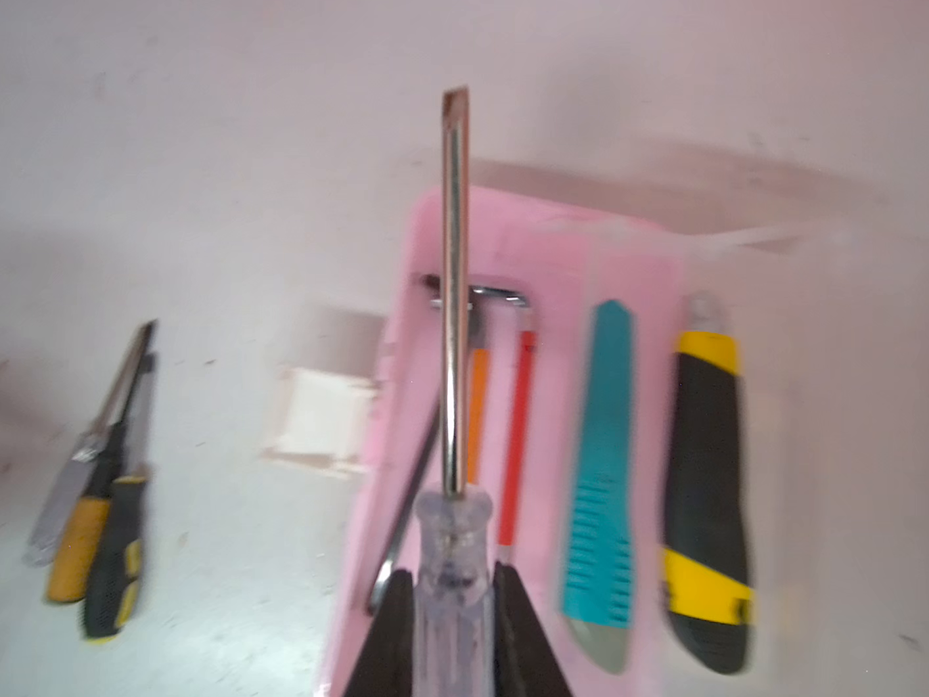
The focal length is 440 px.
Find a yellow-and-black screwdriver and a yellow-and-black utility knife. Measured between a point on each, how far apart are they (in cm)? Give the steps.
Yellow-and-black screwdriver: at (81, 537), depth ~ 26.0 cm
Yellow-and-black utility knife: at (707, 548), depth ~ 19.8 cm
Offset across the image ~ 33.4 cm
Depth offset = 26.0 - 19.8 = 6.2 cm
Distance = sqrt(offset across the image**2 + depth offset**2) = sqrt(33.4**2 + 6.2**2) = 34.0 cm
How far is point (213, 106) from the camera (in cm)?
33.3
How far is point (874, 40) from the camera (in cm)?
36.1
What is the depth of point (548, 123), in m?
0.34
